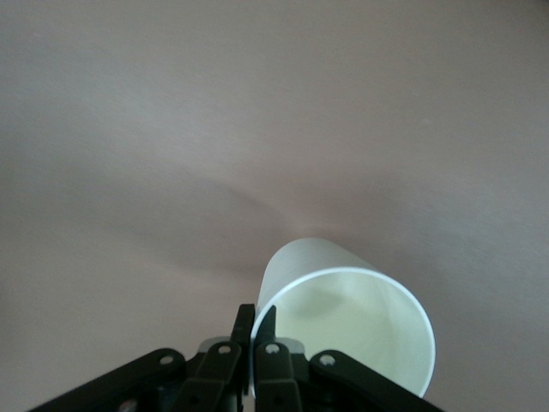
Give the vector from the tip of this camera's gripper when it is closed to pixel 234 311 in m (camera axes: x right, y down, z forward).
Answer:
(-0.024, 0.021, 0.107)

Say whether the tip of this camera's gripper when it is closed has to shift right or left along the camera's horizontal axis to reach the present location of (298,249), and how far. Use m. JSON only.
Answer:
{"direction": "right", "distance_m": 0.023}

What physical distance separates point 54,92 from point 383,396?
11.42 inches

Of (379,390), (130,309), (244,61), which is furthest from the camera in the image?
(130,309)

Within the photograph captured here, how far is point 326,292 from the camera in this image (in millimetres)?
222

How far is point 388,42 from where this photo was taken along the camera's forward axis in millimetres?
244

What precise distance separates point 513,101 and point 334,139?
0.138 meters

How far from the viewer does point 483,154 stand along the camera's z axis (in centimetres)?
25.4

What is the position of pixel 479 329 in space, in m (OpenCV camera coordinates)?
(0.167, 0.099, 0.272)

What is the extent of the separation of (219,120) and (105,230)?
0.413ft

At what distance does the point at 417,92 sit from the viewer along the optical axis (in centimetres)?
24.8

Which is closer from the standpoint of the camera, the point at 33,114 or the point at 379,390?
the point at 379,390

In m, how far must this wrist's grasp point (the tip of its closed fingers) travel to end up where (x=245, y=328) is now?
0.031

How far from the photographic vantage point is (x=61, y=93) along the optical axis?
0.820ft

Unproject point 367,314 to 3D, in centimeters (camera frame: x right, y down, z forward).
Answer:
(5.1, 6.0, 18.9)

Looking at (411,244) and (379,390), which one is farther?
(411,244)

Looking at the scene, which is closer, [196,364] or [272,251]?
[196,364]

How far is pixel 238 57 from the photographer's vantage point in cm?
24.6

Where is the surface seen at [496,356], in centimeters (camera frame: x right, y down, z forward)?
(18.3, 12.3, 27.5)

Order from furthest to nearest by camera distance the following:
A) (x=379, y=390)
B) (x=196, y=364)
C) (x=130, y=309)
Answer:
(x=130, y=309) > (x=196, y=364) > (x=379, y=390)

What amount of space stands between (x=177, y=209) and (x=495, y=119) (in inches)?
9.97

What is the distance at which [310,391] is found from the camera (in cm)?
10.8

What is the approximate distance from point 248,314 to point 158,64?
0.651 ft

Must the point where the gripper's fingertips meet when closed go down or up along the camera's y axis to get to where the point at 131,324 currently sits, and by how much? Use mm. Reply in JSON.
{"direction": "down", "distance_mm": 33}

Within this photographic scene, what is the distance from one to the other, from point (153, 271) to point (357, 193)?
0.569 ft

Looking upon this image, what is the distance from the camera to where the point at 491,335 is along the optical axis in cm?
27.3

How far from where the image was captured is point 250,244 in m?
0.264
